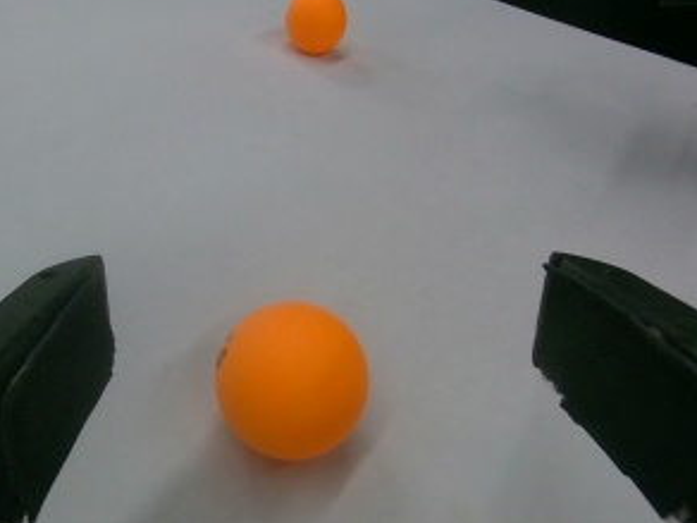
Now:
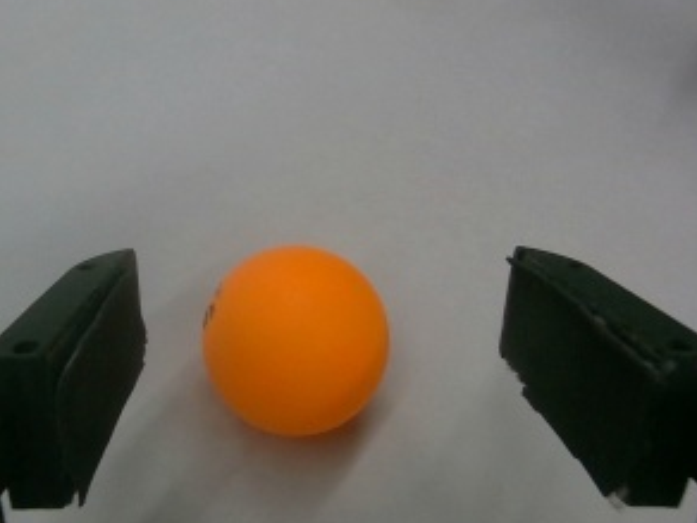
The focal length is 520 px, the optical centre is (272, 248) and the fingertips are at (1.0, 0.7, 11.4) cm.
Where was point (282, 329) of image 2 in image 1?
[282, 365]
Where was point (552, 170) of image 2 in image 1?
[514, 239]
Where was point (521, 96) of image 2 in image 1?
[485, 176]
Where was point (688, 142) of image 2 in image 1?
[631, 213]
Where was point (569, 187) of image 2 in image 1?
[528, 253]
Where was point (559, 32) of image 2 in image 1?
[516, 122]
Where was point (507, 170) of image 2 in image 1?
[474, 240]
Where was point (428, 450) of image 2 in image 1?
[409, 478]
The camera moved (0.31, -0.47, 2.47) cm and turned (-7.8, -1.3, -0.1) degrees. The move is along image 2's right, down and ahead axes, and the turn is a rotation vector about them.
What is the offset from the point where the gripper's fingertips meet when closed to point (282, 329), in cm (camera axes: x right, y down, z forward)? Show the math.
Match in image 1: (282, 365)
Lens distortion: small
Without the rotation = (282, 365) rotated by (7.8, 1.3, 0.1) degrees = (293, 292)
Disparity in y = 292 - 329 = -37 px
Pixels from centre = 292 - 248 = 44 px
Depth = (focal length * move down - pixels from centre * move ahead) / disparity = (520 * (-0.47) - 44 * 2.47) / (-37) = (-244.4 - 108.68) / (-37) = -353.08 / (-37) = 9.5 cm
Right of the camera = (x - centre x) * depth / focal length = (282 - 272) * 9.5 / 520 = 0.2 cm
Down from the camera = (y - centre y) * depth / focal length = (329 - 248) * 9.5 / 520 = 1.5 cm
Offset = (right, down, depth) - fingertips = (0.2, 1.5, 9.5) - (1.0, 0.7, 11.4) = (-0.8, 0.8, -1.9) cm
Between the fingers? yes
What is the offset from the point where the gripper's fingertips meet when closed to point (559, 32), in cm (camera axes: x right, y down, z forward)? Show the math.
Match in image 1: (516, 122)
Lens distortion: small, but the parallax is too slight for a reliable depth
Estimated depth ~ 26.7 cm
Right of the camera ~ 14.9 cm
Down from the camera ~ -11.2 cm
Offset = (right, down, depth) - fingertips = (14.9, -11.2, 26.7) - (1.0, 0.7, 11.4) = (13.9, -11.9, 15.3) cm
Between the fingers? no
